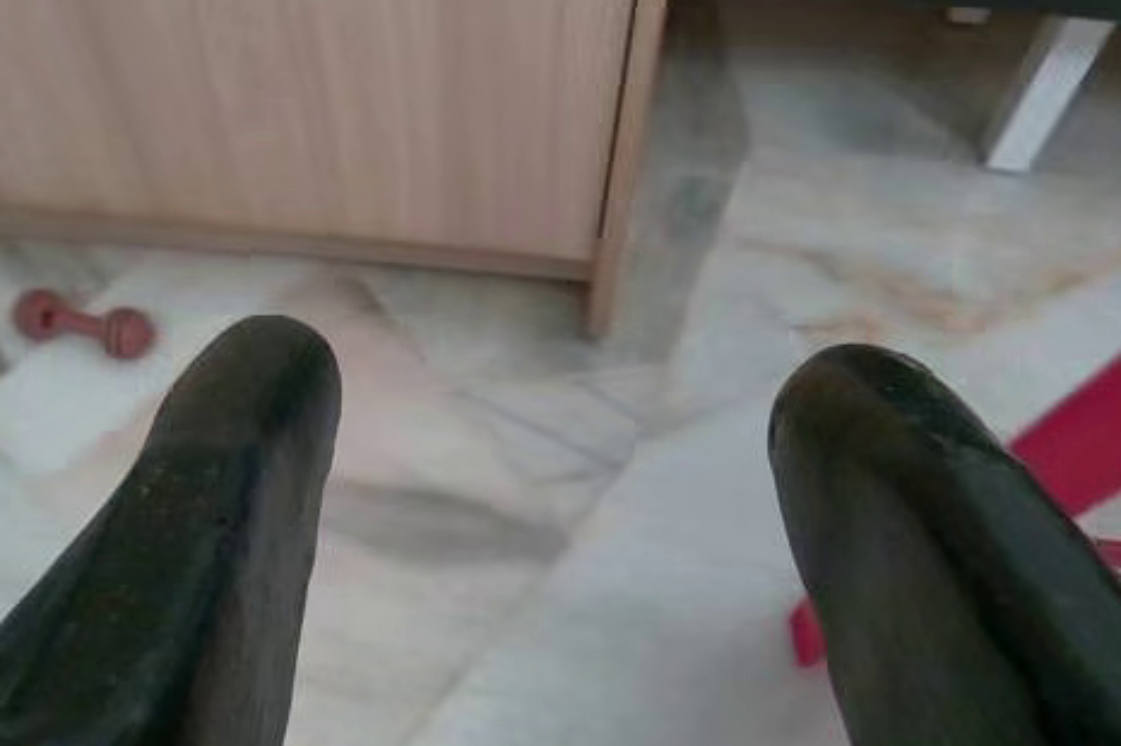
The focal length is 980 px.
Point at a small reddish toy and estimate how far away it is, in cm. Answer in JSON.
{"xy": [44, 316], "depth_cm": 79.2}
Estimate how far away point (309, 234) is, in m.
0.759
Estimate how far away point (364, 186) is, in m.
0.711
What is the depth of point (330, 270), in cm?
85.3
